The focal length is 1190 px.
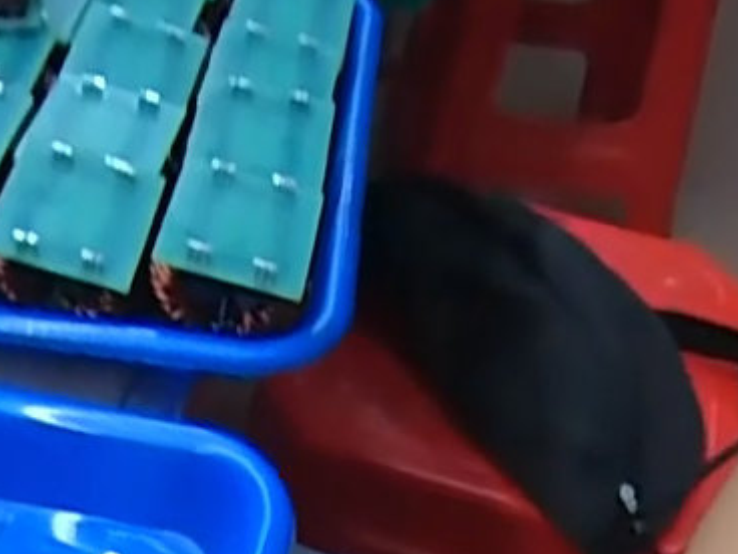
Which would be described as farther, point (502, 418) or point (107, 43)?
point (502, 418)

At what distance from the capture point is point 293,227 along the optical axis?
14.13 inches

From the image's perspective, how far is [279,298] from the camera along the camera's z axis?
345mm

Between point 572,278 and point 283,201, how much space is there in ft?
1.342

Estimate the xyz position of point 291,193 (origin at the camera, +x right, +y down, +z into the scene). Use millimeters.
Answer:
(-24, -26, 371)

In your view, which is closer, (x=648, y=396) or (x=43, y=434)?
(x=43, y=434)

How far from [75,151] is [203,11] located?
0.143 metres

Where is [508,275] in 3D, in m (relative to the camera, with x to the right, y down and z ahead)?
(0.084, -0.001, 0.724)

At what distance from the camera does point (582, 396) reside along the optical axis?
27.03 inches

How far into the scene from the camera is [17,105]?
0.405 meters

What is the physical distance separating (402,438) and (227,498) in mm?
372

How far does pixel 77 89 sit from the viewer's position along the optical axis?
1.330ft

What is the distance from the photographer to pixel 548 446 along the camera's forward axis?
68.0 cm

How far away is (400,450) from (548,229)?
7.24 inches

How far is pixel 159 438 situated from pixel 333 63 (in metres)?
0.194

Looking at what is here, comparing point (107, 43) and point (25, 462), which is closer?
point (25, 462)

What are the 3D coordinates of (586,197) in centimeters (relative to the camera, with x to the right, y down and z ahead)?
(34.6, -12.6, 192.2)

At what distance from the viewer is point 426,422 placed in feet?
2.244

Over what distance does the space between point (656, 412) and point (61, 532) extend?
0.447m

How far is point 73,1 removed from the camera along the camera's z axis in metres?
0.487

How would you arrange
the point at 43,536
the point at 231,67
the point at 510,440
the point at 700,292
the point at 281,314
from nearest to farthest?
the point at 43,536, the point at 281,314, the point at 231,67, the point at 510,440, the point at 700,292

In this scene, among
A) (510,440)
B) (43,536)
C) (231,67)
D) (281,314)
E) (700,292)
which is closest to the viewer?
(43,536)

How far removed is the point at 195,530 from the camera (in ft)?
1.039
